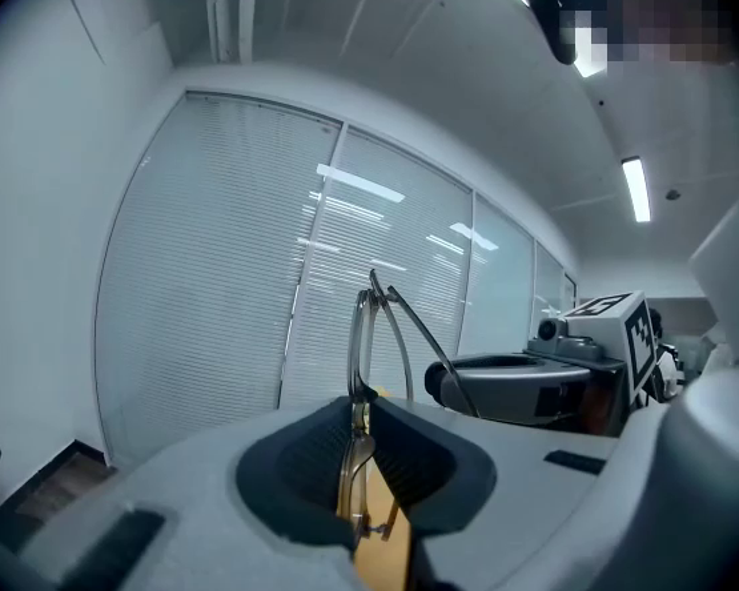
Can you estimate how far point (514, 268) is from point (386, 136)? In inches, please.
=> 60.8in
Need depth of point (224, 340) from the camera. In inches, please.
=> 31.2in
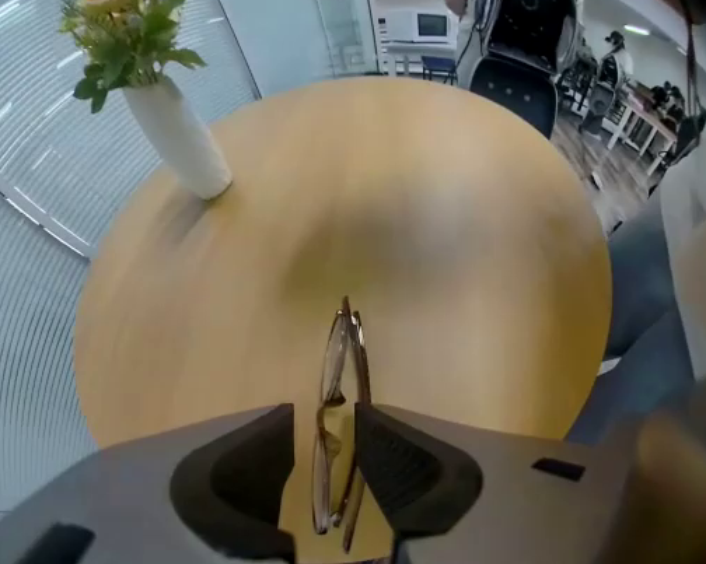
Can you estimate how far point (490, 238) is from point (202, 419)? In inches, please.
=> 11.3in
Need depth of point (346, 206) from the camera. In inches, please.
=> 8.3in
